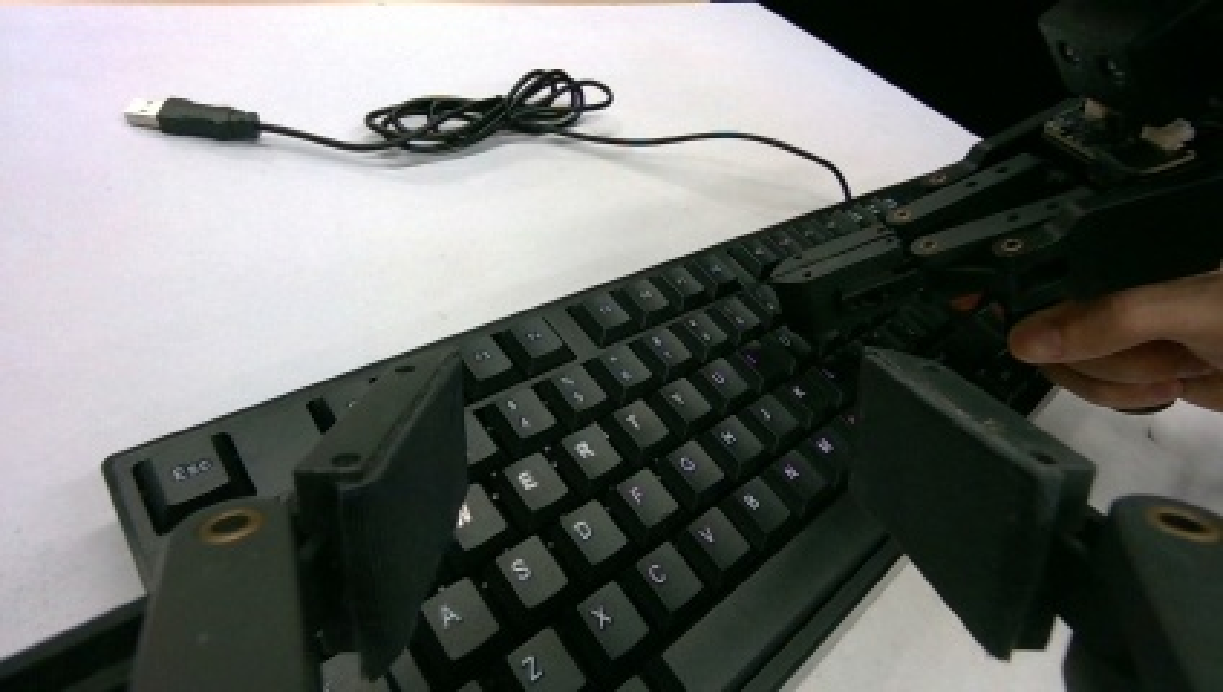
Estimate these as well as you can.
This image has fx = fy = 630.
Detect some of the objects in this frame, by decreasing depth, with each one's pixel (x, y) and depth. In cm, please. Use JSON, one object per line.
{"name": "black USB cable", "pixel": [543, 102], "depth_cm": 32.6}
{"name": "black computer keyboard", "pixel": [656, 500], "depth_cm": 16.7}

